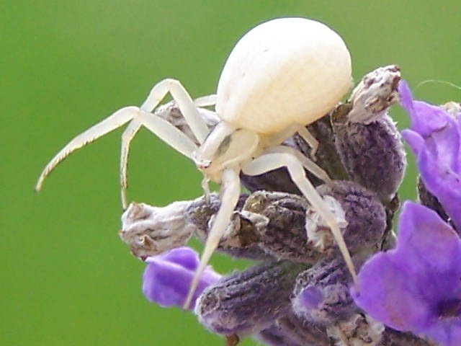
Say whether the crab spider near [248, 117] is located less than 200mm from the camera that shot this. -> Yes.
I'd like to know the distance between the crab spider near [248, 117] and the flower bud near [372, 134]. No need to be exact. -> 6mm.
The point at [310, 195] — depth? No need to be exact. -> 75mm.
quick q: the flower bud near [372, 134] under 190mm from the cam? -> Yes.
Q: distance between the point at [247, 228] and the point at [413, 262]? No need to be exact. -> 8mm.
